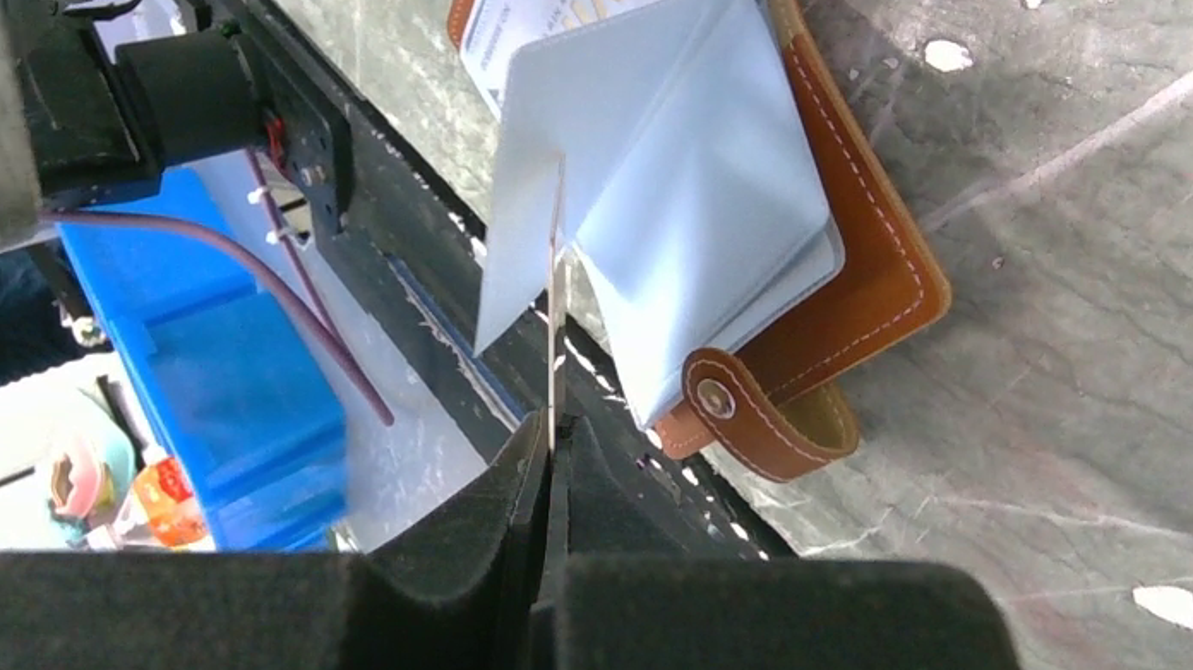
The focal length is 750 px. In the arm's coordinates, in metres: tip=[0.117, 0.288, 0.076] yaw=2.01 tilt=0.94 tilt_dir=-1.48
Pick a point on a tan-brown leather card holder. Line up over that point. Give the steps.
Tan-brown leather card holder: pixel (761, 405)
Spot straight below the gripper: (690, 360)
Error right in the picture ≈ 0.022 m
Error up in the picture ≈ 0.003 m
Picture right, in the arm's axes = (cos(yaw), sin(yaw)) = (cos(2.01), sin(2.01)) = (-0.425, 0.905)
Picture up, in the arm's axes = (-sin(yaw), cos(yaw)) = (-0.905, -0.425)
Move = error right × picture right + error up × picture up = 0.022 × (-0.425, 0.905) + 0.003 × (-0.905, -0.425) = (-0.012, 0.019) m
New position = tip + move = (0.117, 0.288) + (-0.012, 0.019) = (0.105, 0.307) m
Length of the move = √((-0.012)² + 0.019²) = 0.022 m
Lined up already (within 0.02 m)? 0.022 ≥ 0.02, so no
